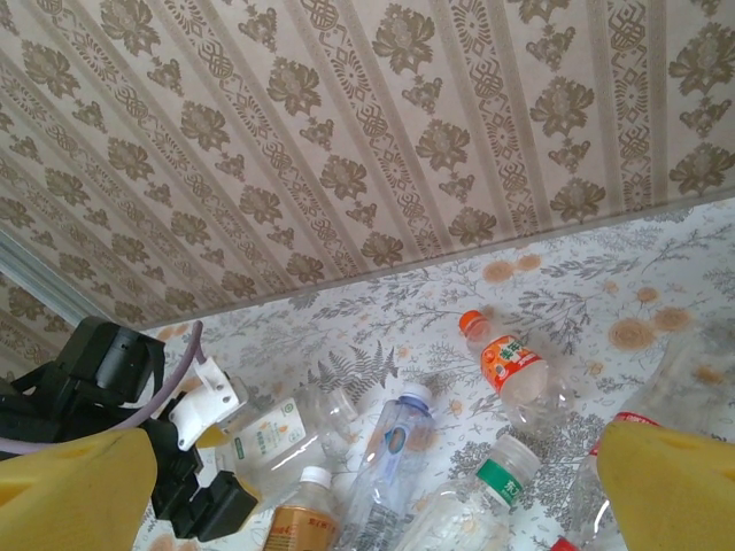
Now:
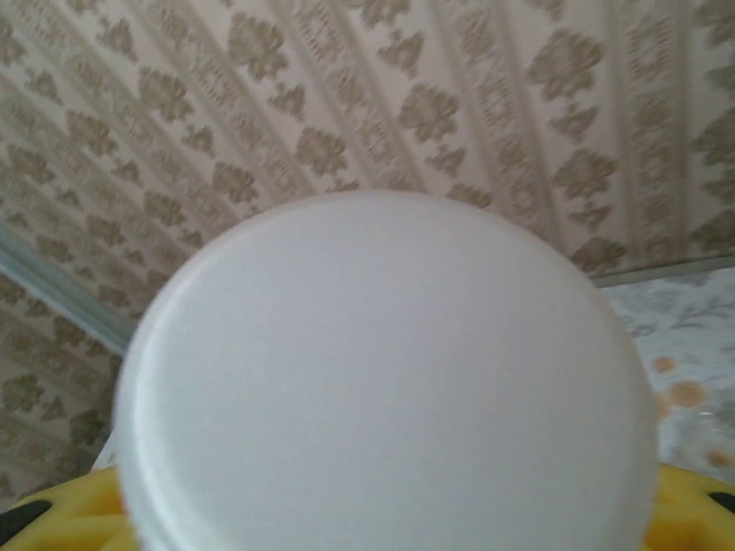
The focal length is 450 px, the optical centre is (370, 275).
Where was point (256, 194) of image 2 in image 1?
[227, 138]
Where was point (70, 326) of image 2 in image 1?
[28, 298]
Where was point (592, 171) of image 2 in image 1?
[569, 102]
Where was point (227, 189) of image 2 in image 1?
[197, 133]
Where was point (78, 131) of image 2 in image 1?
[35, 66]
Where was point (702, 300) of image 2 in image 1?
[682, 234]
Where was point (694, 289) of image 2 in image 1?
[674, 225]
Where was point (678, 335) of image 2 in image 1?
[660, 267]
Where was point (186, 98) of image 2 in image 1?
[152, 24]
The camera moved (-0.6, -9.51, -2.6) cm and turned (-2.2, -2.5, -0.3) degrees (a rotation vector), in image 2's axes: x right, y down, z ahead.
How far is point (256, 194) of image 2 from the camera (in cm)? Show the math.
Match in image 1: (227, 138)
Lens distortion: small
With the camera's turn undone = (227, 138) rotated by (2.2, 2.5, 0.3) degrees = (247, 120)
Shift in y = 120 − 194 = -74 px
Pixels from centre = 120 − 275 = -155 px
Depth = (focal length × move down − pixels from centre × move ahead) ÷ shift = (450 × (-9.51) − (-155) × (-2.6)) ÷ (-74) = (-4279.5 − 403) ÷ (-74) = -4682.5 ÷ (-74) = 63.3 cm
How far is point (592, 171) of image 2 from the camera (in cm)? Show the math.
Match in image 1: (569, 102)
Lens distortion: small
With the camera's turn undone = (569, 102) rotated by (2.2, 2.5, 0.3) degrees = (597, 79)
Shift in y = 79 − 171 = -92 px
Pixels from centre = 79 − 275 = -196 px
Depth = (focal length × move down − pixels from centre × move ahead) ÷ shift = (450 × (-9.51) − (-196) × (-2.6)) ÷ (-92) = (-4279.5 − 509.6) ÷ (-92) = -4789.1 ÷ (-92) = 52.1 cm
